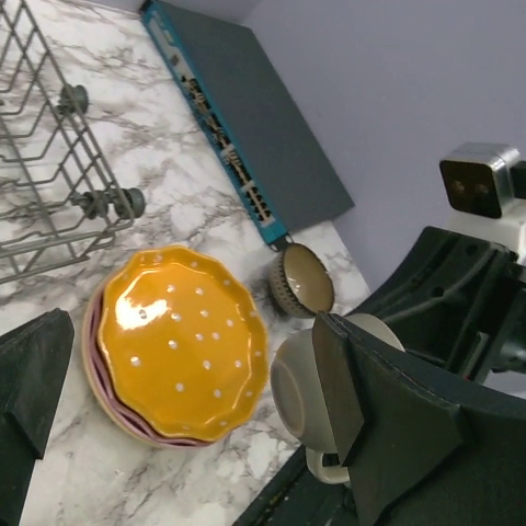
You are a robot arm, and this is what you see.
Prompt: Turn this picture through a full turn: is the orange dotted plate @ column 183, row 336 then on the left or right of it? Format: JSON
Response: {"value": "left"}

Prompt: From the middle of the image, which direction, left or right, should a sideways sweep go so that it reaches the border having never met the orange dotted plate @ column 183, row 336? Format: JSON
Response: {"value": "right"}

